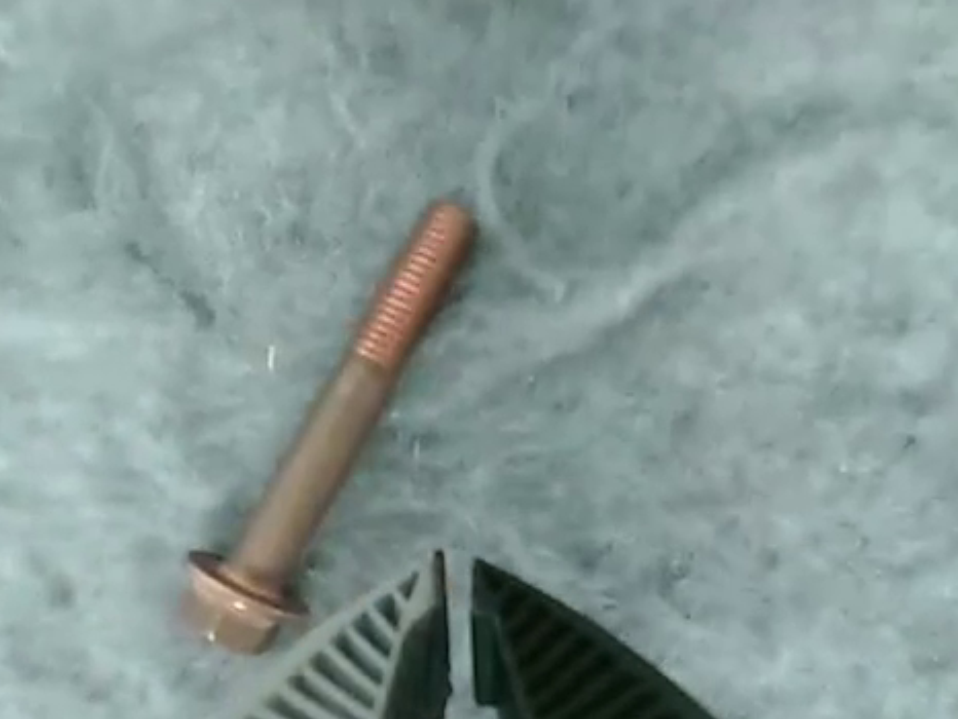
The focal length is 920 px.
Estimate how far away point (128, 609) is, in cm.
15.1
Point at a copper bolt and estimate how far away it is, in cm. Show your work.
Location: (243, 596)
Opposite edges: (209, 640), (452, 285)
Apparent size = √((452 - 209)² + (640 - 285)²) = 430 px
True size ≈ 6.9 cm
Depth = focal length · true size / apparent size = 920 · 6.9 / 430 = 14.8 cm
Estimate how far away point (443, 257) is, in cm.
14.5
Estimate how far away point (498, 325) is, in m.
0.148
